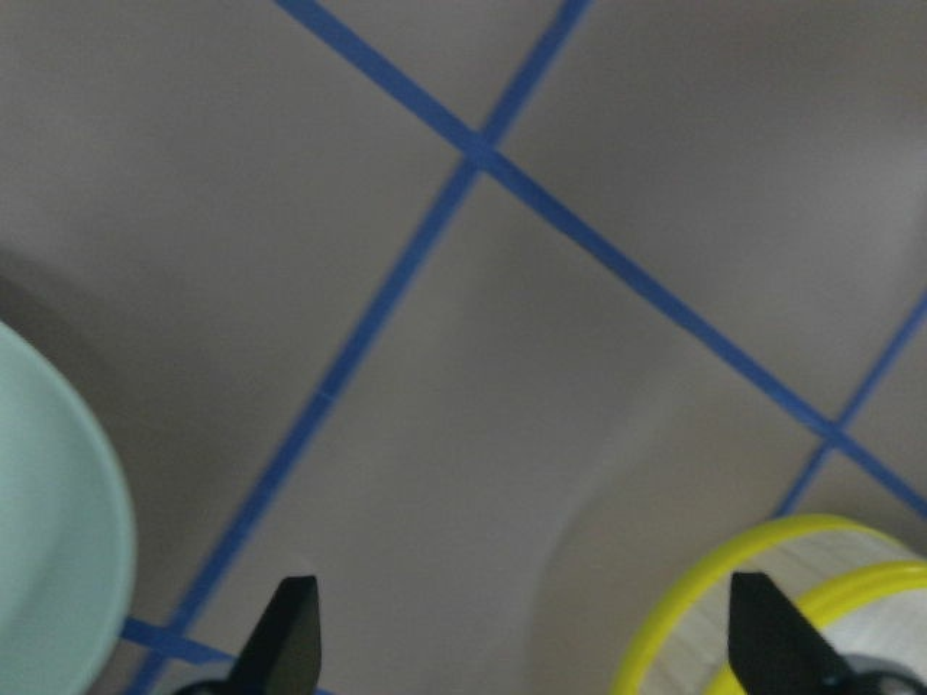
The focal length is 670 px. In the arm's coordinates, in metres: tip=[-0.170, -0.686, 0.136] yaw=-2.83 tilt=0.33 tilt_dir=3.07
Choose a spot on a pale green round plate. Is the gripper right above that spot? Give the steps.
Pale green round plate: at (65, 510)
Where the gripper would land: (400, 416)
Error right in the picture: about -0.128 m
Error up in the picture: about -0.019 m
Picture right, in the arm's axes = (cos(yaw), sin(yaw)) = (cos(-2.83), sin(-2.83)) = (-0.952, -0.307)
Picture up, in the arm's axes = (-sin(yaw), cos(yaw)) = (0.307, -0.952)
Move = error right * picture right + error up * picture up = -0.128 * (-0.952, -0.307) + (-0.019) * (0.307, -0.952) = (0.116, 0.057) m
New position = tip + move = (-0.170, -0.686) + (0.116, 0.057) = (-0.054, -0.629) m
Distance to move = sqrt(0.116^2 + 0.057^2) = 0.129 m
Lined up (within 0.02 m)? 0.129 >= 0.02, so no
